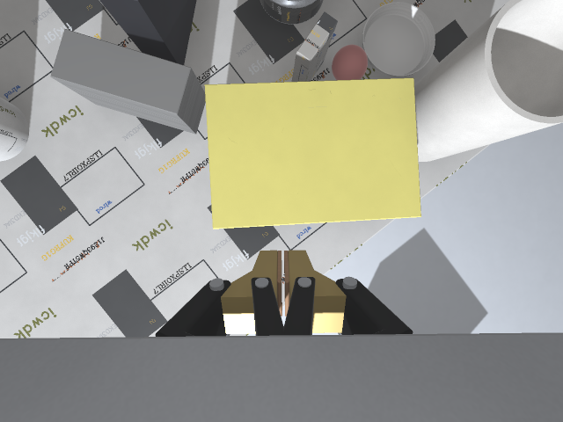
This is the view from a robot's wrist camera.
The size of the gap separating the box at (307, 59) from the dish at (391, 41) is 4.9 cm.
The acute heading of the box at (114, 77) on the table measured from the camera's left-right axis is 16°.
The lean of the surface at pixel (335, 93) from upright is 90°.
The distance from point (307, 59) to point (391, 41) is 15.5 cm.
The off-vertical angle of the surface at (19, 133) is 8°.
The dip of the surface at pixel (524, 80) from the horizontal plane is 90°.
